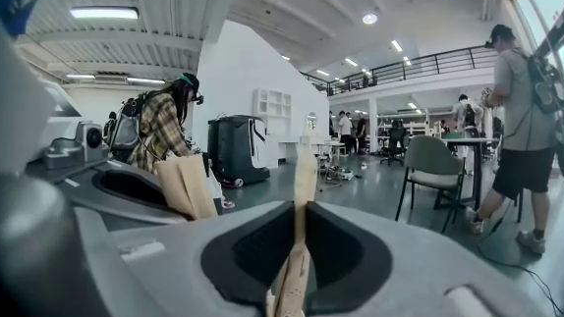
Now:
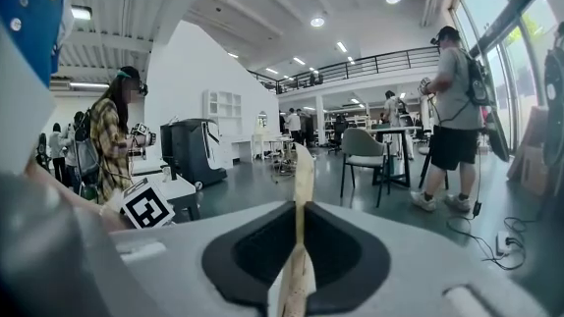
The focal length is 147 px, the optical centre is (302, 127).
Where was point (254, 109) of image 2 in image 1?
[304, 110]
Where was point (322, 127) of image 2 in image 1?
[375, 133]
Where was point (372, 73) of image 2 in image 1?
[432, 73]
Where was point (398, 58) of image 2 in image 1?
[460, 57]
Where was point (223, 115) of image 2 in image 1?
[273, 114]
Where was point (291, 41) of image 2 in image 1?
[342, 42]
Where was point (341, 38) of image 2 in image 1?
[396, 36]
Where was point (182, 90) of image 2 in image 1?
[233, 88]
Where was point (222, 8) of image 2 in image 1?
[271, 10]
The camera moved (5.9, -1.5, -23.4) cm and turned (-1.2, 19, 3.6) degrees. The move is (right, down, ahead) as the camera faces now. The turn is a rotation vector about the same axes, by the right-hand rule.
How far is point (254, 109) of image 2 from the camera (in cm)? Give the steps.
In image 1: (304, 110)
Lens distortion: small
Without the rotation = (304, 110) rotated by (1.2, -19, -3.6) degrees = (252, 107)
Shift in x = 252 − 254 = -2 px, too small to triangulate
Depth by eye ≈ 451.8 cm
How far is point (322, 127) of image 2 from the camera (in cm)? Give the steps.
In image 1: (375, 133)
Lens distortion: small
Without the rotation = (375, 133) rotated by (1.2, -19, -3.6) degrees = (321, 127)
Shift in x = 321 − 322 = -1 px, too small to triangulate
Depth by eye ≈ 657.4 cm
